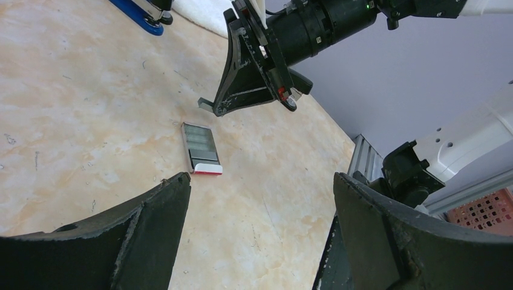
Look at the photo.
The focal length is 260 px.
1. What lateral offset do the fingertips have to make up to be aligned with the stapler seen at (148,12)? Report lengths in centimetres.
17.1 centimetres to the left.
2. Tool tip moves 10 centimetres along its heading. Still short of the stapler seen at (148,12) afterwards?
Yes.
